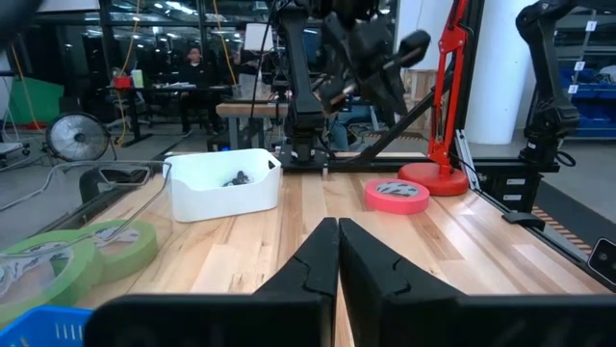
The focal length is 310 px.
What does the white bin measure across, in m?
0.179 m
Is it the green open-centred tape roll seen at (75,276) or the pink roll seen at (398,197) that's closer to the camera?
the green open-centred tape roll
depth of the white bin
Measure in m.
0.510 m
